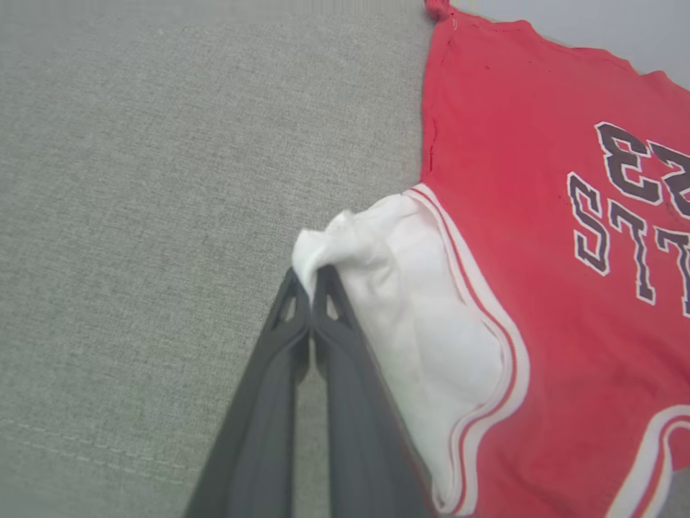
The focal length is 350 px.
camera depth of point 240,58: 0.241 m
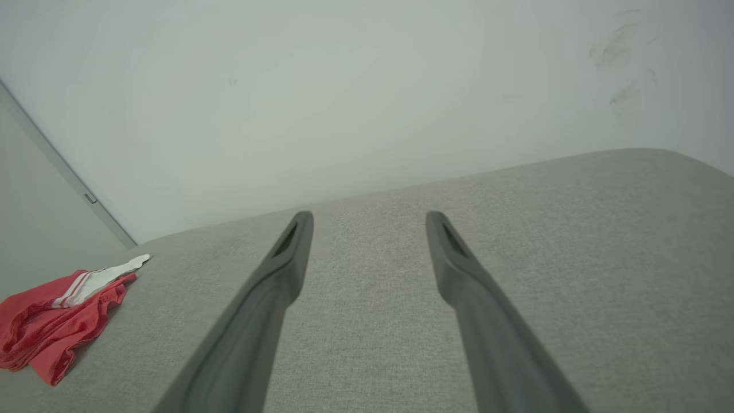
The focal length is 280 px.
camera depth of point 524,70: 0.518 m
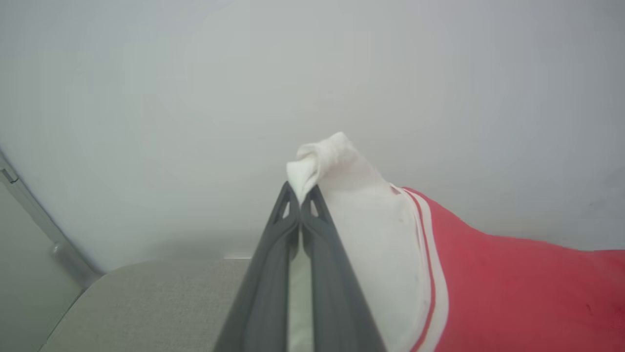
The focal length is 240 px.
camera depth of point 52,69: 0.420 m
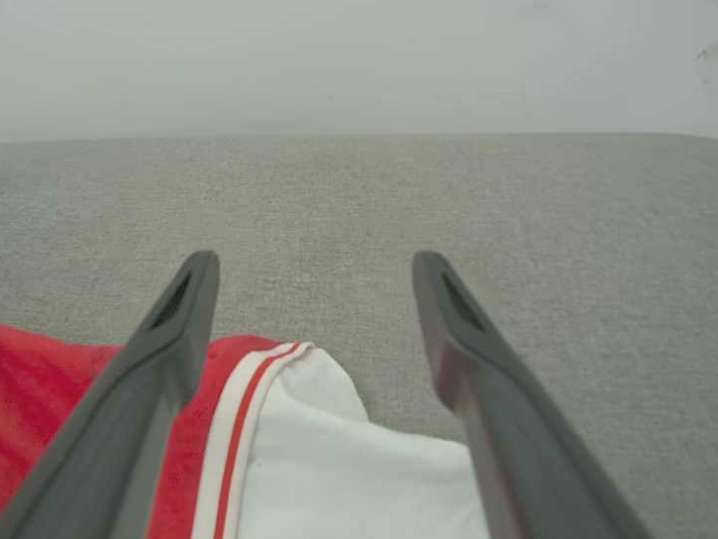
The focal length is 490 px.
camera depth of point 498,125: 0.621 m
